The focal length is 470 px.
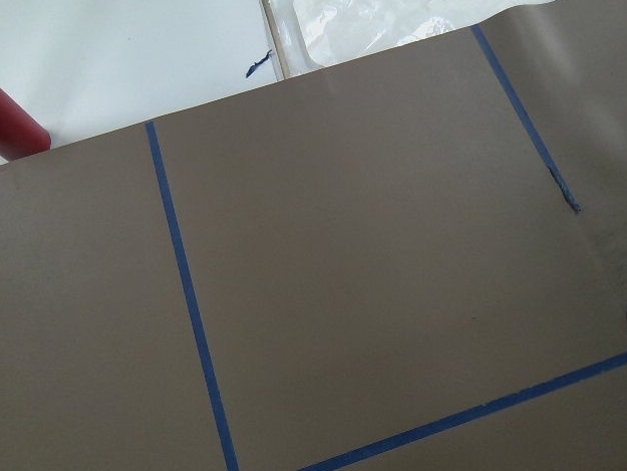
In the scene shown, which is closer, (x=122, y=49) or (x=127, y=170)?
(x=127, y=170)

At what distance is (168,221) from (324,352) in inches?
8.39

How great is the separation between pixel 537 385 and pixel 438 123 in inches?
11.27

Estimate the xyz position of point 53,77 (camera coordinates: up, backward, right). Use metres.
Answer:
(0.224, -0.661, -0.369)

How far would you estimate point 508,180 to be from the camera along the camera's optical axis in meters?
0.50

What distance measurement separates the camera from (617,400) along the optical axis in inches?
16.73

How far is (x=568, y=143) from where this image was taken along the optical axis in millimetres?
508

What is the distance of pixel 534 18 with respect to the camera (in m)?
0.56

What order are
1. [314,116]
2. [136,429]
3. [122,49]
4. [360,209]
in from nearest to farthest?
[136,429]
[360,209]
[314,116]
[122,49]

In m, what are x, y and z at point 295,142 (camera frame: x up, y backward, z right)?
(0.104, -0.519, -0.020)

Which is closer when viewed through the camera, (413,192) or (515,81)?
(413,192)

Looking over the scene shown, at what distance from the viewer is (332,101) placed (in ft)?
1.75

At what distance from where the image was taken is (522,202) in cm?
48.8

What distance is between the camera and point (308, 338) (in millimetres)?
451

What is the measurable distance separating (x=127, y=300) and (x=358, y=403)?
24.8 centimetres

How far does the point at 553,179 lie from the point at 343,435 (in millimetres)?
339

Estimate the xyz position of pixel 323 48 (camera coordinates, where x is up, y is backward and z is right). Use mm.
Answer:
(260, -652, 14)

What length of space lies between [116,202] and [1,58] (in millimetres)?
371

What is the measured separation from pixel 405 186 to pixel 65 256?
36.4 cm

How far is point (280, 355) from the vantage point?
0.45 metres

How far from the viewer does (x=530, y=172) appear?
0.50m

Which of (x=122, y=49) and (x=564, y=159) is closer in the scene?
(x=564, y=159)

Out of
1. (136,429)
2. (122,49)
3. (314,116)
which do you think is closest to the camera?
(136,429)
